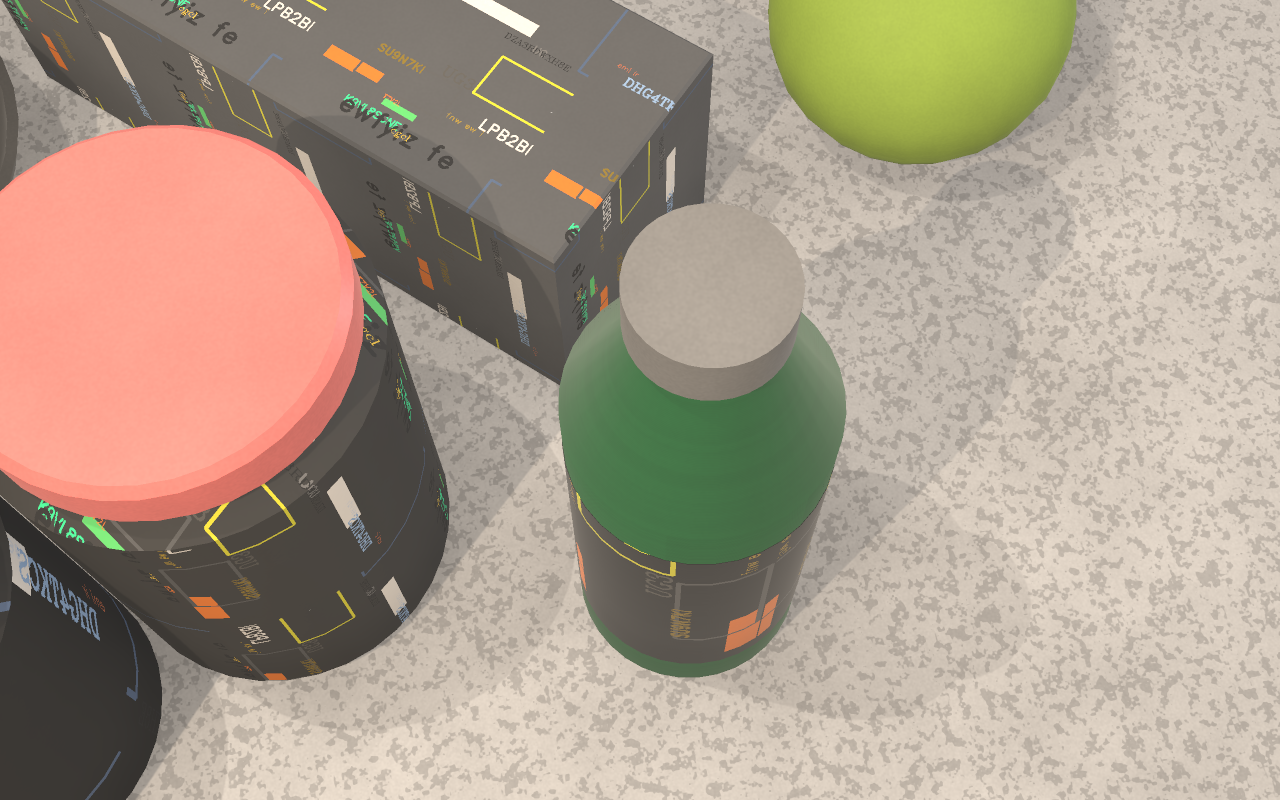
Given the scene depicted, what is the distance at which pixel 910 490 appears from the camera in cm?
40.4

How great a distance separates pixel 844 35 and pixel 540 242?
10.0 centimetres

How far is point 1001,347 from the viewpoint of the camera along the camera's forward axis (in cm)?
42.1

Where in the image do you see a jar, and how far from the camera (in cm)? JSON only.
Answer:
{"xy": [213, 401], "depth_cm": 27.4}

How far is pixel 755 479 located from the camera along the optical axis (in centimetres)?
27.6

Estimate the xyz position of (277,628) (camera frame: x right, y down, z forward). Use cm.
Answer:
(-7.9, 5.0, 33.9)

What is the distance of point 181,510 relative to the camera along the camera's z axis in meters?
0.277

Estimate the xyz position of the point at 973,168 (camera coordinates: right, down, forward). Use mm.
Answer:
(95, -66, 443)

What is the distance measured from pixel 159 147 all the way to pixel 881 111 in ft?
0.608

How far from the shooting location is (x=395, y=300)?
1.401 feet

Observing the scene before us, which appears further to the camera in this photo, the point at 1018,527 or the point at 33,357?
the point at 1018,527

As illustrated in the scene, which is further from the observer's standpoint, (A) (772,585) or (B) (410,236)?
(B) (410,236)

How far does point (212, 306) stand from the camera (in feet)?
0.923

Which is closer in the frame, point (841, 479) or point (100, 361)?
point (100, 361)

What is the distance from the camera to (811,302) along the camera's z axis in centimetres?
42.6

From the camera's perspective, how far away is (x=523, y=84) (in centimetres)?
36.8

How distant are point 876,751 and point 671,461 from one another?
14.0 cm

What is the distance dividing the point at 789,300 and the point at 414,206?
14.7 centimetres
